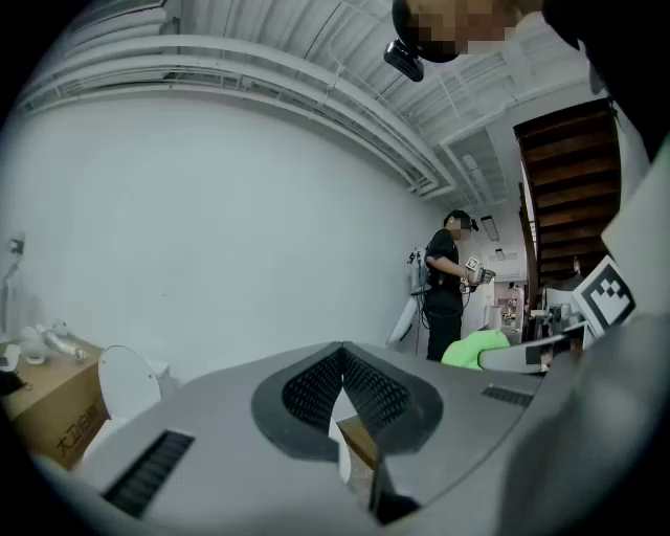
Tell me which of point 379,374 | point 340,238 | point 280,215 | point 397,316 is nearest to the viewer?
point 379,374

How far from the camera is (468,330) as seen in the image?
254.8 centimetres

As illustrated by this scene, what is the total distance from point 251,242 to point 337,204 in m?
0.715

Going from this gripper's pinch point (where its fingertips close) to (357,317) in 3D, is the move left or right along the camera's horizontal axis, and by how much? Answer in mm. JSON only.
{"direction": "right", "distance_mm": 141}

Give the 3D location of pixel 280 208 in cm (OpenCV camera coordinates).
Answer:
(-38.5, -38.2, 97.7)

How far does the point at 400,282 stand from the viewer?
1497mm

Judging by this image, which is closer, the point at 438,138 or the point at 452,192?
the point at 438,138

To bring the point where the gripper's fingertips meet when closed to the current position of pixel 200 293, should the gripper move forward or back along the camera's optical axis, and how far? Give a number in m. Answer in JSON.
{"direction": "forward", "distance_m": 0.579}

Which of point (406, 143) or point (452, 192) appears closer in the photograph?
point (406, 143)

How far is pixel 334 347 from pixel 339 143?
176.0 centimetres

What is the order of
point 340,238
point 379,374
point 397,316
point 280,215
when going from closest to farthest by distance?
point 379,374 → point 280,215 → point 340,238 → point 397,316

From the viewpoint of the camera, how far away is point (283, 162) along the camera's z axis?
1.016m

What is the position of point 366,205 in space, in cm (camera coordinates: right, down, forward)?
(26.4, -55.9, 138.7)

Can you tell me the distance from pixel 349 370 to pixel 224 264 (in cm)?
93.9

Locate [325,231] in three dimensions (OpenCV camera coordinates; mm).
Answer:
(-96, -252, 1131)

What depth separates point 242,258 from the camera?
32.66 inches

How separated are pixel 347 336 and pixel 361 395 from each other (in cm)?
112.5

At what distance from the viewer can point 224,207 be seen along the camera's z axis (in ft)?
2.611

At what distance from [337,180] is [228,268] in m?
1.073

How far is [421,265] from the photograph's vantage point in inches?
45.21

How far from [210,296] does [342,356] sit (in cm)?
93.5

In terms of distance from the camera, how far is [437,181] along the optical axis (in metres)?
1.621

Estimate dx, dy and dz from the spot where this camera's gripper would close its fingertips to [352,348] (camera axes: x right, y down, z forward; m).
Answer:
(0.001, 0.002, -0.011)

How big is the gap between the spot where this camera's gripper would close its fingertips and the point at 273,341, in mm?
934

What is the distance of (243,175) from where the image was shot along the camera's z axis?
866 mm

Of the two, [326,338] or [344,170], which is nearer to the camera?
[326,338]

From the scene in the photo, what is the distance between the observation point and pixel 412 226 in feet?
5.727
